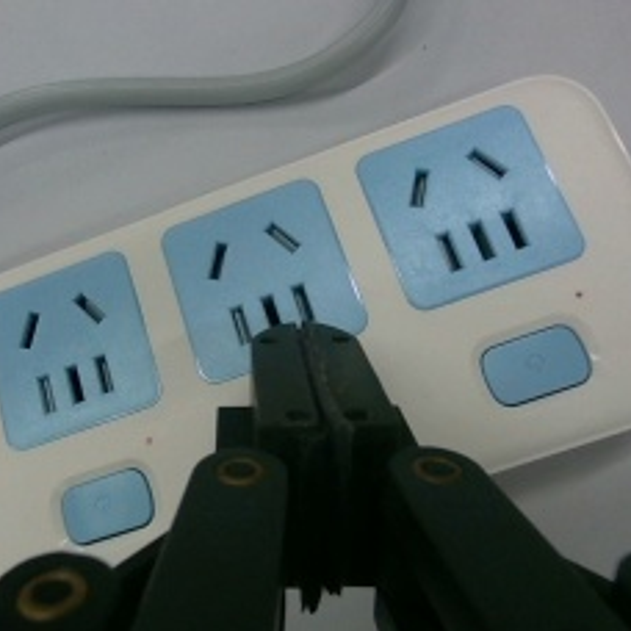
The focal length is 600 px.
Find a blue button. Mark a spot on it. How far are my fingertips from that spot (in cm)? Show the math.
Where the fingertips would meet: at (303, 372), depth ~ 11.4 cm
Blue button: at (535, 366), depth ~ 10.8 cm
Forward = object depth - fingertip depth = 10.8 - 11.4 = -0.6 cm
Right of the fingertips ~ 4.1 cm
Down from the fingertips ~ -0.1 cm
Straight-line distance = sqrt(forward**2 + right**2 + down**2) = sqrt((-0.6)**2 + 4.1**2 + (-0.1)**2) = 4.1 cm
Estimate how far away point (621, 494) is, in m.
0.13
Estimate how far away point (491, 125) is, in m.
0.12
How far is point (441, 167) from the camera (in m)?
0.12
